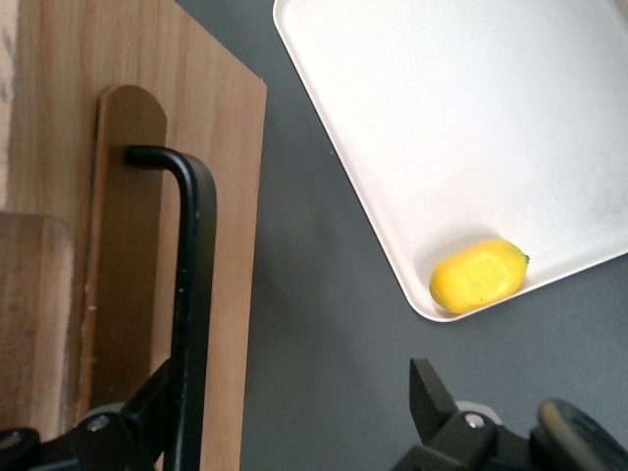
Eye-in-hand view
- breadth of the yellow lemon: 1.9 in
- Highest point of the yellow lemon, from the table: 1.8 in
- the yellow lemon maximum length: 3.2 in
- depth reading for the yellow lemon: 12.1 in
